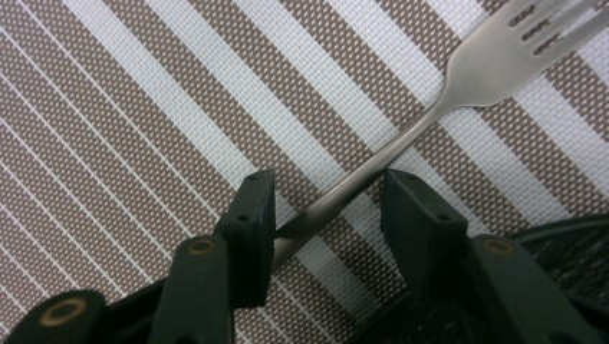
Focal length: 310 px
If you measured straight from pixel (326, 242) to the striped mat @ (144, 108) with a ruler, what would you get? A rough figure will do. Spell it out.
eighty-four millimetres
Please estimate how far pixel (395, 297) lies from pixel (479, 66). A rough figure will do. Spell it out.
seventy-eight millimetres
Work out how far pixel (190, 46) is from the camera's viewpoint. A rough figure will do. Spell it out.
one hundred twelve millimetres
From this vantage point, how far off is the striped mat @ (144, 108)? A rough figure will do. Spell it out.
one hundred sixteen millimetres
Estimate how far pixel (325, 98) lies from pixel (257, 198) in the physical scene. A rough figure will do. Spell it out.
forty-eight millimetres
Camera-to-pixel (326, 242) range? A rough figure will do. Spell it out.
one hundred twelve millimetres
